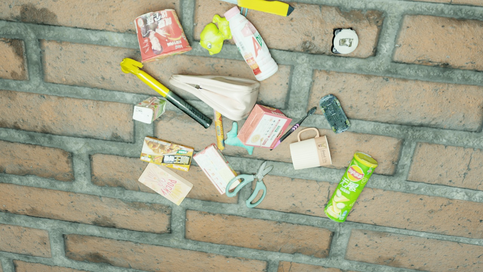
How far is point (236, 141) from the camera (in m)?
1.020
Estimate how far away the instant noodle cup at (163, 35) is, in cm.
90.1
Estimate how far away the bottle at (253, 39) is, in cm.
91.2
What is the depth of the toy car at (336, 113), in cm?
97.7
